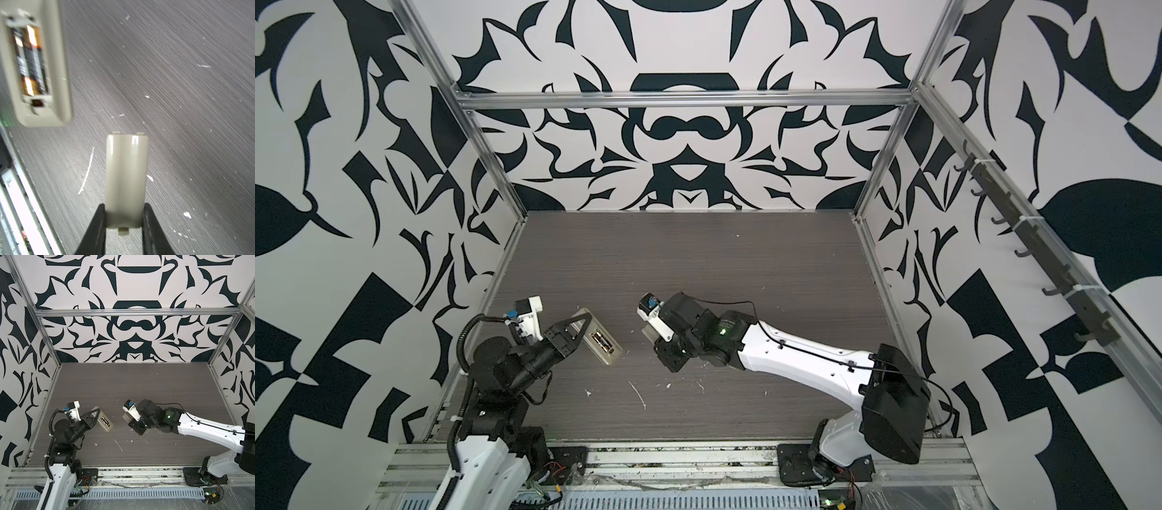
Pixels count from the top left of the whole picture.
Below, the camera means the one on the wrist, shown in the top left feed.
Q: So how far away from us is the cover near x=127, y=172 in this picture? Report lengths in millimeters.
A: about 80 mm
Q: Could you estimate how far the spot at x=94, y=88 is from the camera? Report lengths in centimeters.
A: about 28 cm
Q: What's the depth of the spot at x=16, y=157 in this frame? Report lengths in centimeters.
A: about 27 cm
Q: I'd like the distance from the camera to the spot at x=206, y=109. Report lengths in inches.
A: about 10 in
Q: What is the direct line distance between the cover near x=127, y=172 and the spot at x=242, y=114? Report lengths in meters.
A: about 0.26 m
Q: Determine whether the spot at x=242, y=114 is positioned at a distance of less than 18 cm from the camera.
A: no
